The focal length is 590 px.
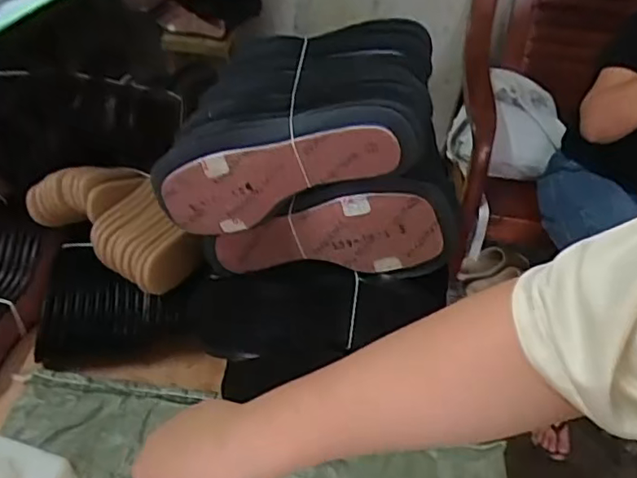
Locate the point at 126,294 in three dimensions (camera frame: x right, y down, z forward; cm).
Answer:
(-22.3, 6.4, 68.1)

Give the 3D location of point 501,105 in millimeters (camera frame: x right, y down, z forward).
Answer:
(527, -384, 1692)

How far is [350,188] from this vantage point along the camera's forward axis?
21.06 inches

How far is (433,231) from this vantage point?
55.3 centimetres

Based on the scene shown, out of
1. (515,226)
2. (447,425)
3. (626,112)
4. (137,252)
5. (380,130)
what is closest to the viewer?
(447,425)

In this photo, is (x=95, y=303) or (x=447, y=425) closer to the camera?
(x=447, y=425)

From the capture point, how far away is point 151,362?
68.3cm

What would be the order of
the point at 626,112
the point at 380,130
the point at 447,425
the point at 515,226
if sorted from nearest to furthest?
the point at 447,425, the point at 380,130, the point at 626,112, the point at 515,226

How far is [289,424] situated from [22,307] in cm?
47.4

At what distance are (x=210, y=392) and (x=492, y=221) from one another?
1.105 meters

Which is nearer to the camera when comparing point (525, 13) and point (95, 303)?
point (95, 303)

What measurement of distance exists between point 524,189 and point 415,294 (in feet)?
3.815

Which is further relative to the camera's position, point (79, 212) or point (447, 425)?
point (79, 212)

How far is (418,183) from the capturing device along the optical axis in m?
0.531

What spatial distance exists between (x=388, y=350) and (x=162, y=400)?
0.360 metres

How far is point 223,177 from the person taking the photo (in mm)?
518

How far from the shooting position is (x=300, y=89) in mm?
569

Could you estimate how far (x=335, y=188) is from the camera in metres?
0.538

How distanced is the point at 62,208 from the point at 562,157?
1.217m

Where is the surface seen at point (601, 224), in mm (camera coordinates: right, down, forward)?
(631, -32, 1309)

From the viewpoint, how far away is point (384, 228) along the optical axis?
0.546 meters

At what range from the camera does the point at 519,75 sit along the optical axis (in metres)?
1.738

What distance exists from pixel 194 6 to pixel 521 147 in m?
0.976
